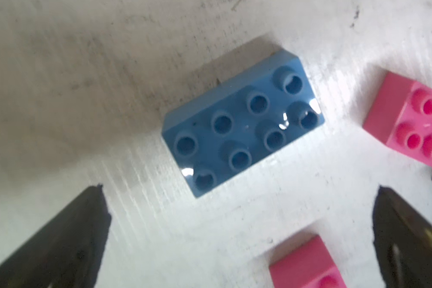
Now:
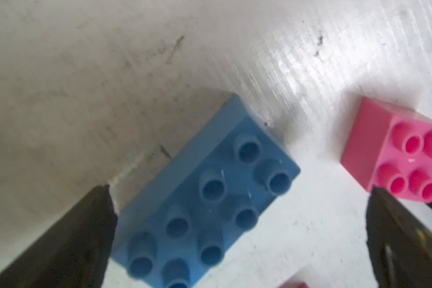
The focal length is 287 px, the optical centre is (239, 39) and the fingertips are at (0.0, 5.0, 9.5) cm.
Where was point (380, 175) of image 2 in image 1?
[398, 132]
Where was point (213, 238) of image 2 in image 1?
[245, 147]
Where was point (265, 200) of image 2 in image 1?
[294, 133]
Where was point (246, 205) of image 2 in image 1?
[278, 130]
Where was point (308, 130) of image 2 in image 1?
[338, 90]
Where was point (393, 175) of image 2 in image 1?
[410, 131]
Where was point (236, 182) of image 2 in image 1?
[275, 108]
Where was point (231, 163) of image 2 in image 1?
[277, 89]
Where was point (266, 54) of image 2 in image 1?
[311, 18]
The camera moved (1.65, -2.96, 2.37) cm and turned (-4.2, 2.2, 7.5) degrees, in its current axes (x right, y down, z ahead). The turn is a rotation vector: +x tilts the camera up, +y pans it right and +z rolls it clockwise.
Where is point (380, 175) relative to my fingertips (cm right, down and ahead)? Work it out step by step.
Same point in image 1: (398, 132)
Lens distortion: small
With the camera's turn undone = (398, 132) rotated by (4.2, -2.2, -7.5) degrees = (390, 88)
Disparity in y = 88 − 175 = -87 px
Pixels from centre = 88 − 39 = 49 px
Depth = (focal length × move down − pixels from centre × move ahead) ÷ disparity = (287 × (-2.96) − 49 × 2.37) ÷ (-87) = (-849.52 − 116.13) ÷ (-87) = -965.65 ÷ (-87) = 11.1 cm
Right of the camera ≈ 5.5 cm
Down from the camera ≈ 4.9 cm
Offset = (right, down, depth) − fingertips = (5.5, 4.9, 11.1) − (0.0, 5.0, 9.5) = (5.5, -0.1, 1.6) cm
If I closed now, would that point be between the fingertips? no
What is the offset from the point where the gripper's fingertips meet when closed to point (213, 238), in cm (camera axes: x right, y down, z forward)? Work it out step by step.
Same point in image 1: (245, 147)
Lens distortion: small
With the camera's turn undone = (245, 147) rotated by (4.2, -2.2, -7.5) degrees = (246, 123)
Disparity in y = 123 − 238 = -115 px
Pixels from centre = 123 − 39 = 84 px
Depth = (focal length × move down − pixels from centre × move ahead) ÷ disparity = (287 × (-2.96) − 84 × 2.37) ÷ (-115) = (-849.52 − 199.08) ÷ (-115) = -1048.6 ÷ (-115) = 9.1 cm
Right of the camera ≈ -0.8 cm
Down from the camera ≈ 5.9 cm
Offset = (right, down, depth) − fingertips = (-0.8, 5.9, 9.1) − (0.0, 5.0, 9.5) = (-0.8, 0.9, -0.4) cm
If I closed now, would that point be between the fingertips? yes
